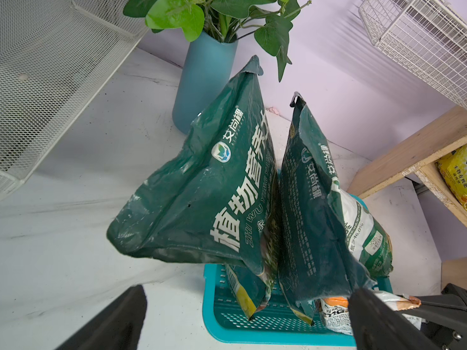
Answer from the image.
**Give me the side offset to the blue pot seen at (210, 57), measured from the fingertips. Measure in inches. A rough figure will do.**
3in to the left

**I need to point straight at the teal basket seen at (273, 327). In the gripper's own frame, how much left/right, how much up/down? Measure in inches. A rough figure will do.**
1in to the right; 9in down

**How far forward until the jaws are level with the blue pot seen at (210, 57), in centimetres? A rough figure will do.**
approximately 33cm

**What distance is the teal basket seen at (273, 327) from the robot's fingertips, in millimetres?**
approximately 246mm

